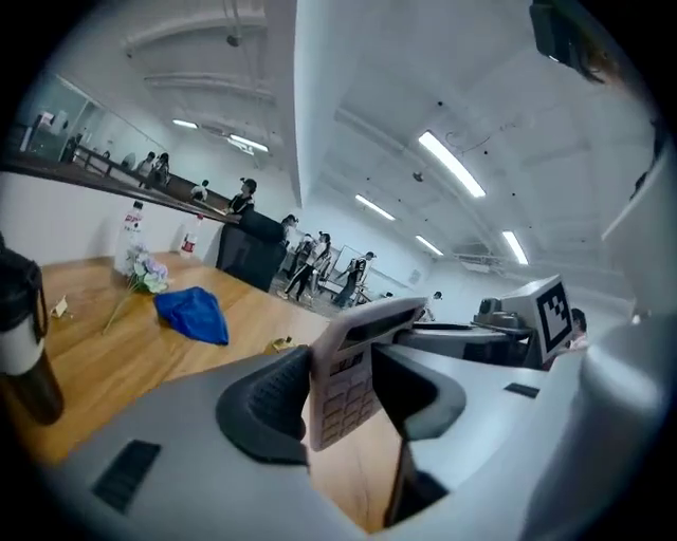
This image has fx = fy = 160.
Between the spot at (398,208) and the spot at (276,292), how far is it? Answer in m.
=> 4.091 metres.
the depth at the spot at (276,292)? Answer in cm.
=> 299.3 centimetres.
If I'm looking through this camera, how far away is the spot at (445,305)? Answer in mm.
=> 4681 millimetres.
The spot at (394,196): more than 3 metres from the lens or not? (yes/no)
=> Yes.
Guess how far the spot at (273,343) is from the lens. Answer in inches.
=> 14.6 inches.
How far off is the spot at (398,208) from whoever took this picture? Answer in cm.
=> 449.6 centimetres.
